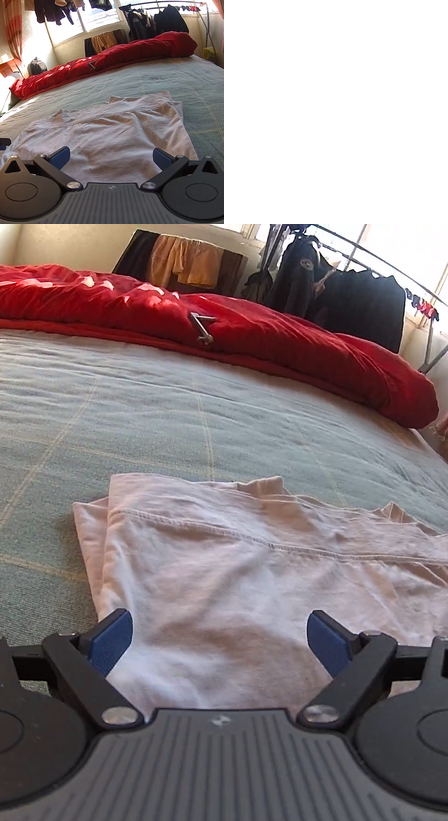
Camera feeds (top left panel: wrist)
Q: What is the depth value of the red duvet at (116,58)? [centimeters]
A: It's about 81 cm away.
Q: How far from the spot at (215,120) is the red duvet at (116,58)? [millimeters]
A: 742 mm
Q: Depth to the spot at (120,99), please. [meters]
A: 0.35 m or so.
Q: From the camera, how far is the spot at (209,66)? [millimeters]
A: It's roughly 465 mm from the lens.
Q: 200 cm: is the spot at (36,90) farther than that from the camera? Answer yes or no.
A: No.
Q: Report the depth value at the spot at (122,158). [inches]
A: The spot at (122,158) sits about 7 in away.
